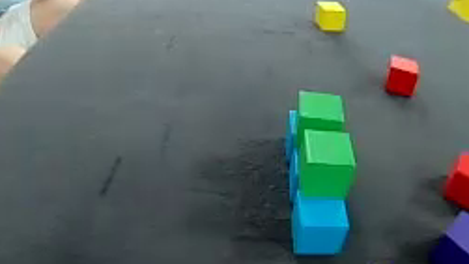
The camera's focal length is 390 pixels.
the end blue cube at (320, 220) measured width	34 mm.
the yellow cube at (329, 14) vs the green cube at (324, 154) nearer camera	The green cube.
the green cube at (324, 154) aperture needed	31 mm.
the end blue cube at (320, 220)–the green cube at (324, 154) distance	39 mm.
